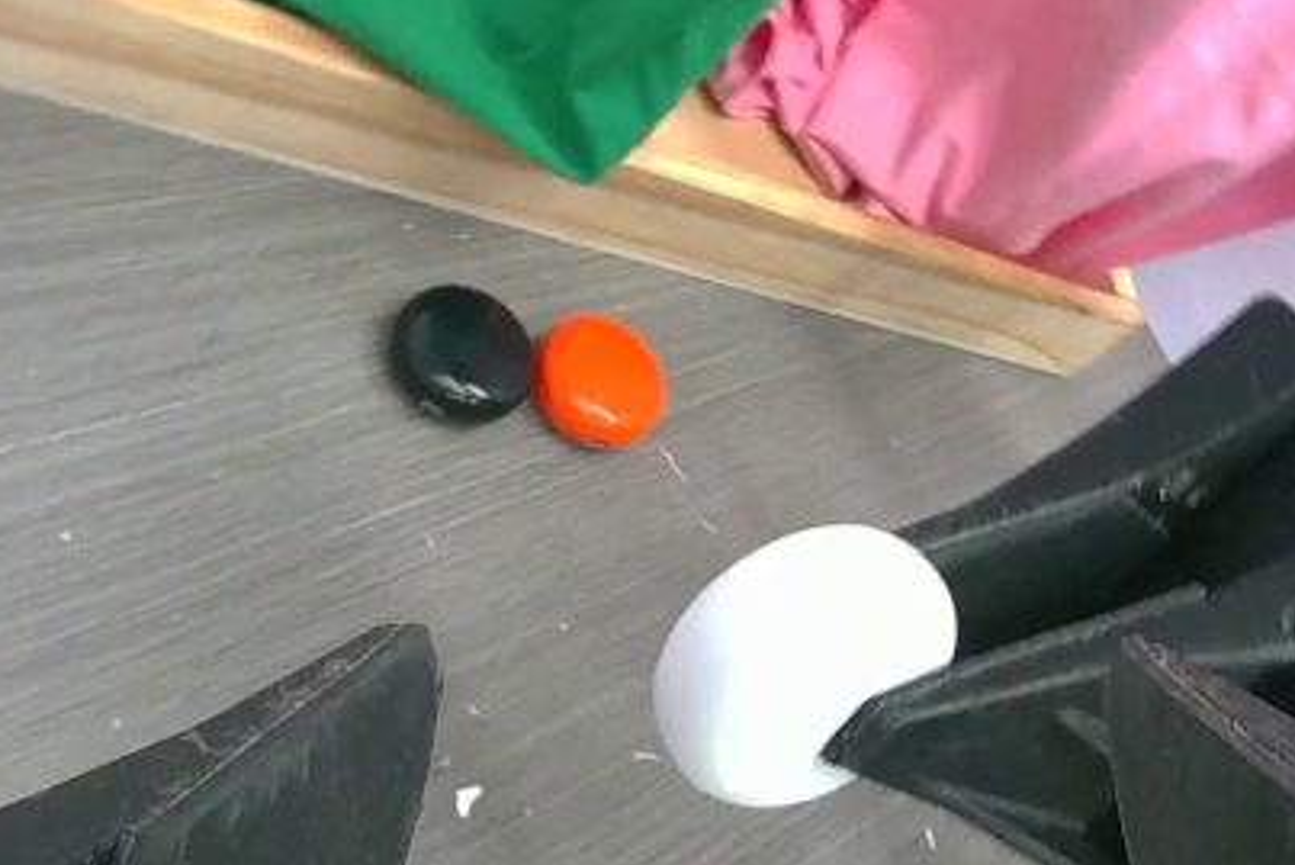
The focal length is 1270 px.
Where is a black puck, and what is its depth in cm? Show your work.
Pixel: (457, 345)
Opposite edges: (410, 303), (515, 407)
Size in the image = sqrt((515 - 410)^2 + (407 - 303)^2) = 148 px
Physical size: about 4.7 cm
Distance from the camera = focal length * physical size / size in the image = 1270 * 4.7 / 148 = 40.3 cm
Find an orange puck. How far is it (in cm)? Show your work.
Pixel: (602, 393)
Opposite edges: (600, 316), (600, 448)
Size in the image = 448 - 316 = 132 px
Physical size: about 4.9 cm
Distance from the camera = focal length * physical size / size in the image = 1270 * 4.9 / 132 = 47.1 cm
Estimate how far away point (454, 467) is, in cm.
41.3
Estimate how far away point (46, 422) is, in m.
0.340
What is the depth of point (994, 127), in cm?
56.3
